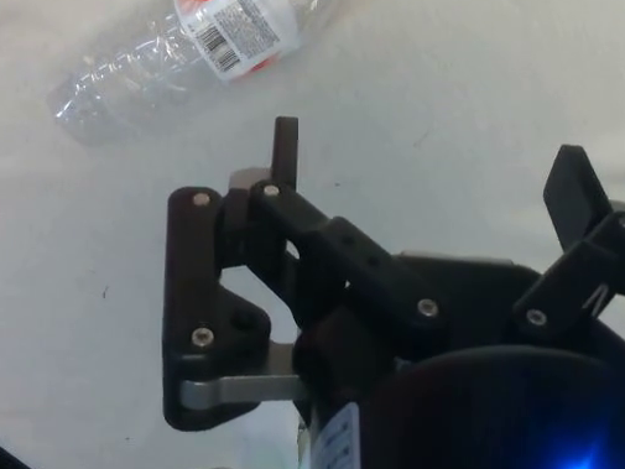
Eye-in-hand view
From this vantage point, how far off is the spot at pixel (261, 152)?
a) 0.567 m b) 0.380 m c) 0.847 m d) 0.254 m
a
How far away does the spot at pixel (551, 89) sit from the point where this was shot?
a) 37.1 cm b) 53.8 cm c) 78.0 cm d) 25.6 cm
b
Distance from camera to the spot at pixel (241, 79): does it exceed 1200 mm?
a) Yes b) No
b
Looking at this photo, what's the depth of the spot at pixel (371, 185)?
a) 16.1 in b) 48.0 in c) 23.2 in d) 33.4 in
c
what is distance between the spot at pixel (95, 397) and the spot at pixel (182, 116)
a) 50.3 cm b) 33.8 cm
b
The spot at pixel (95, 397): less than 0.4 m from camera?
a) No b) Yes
a
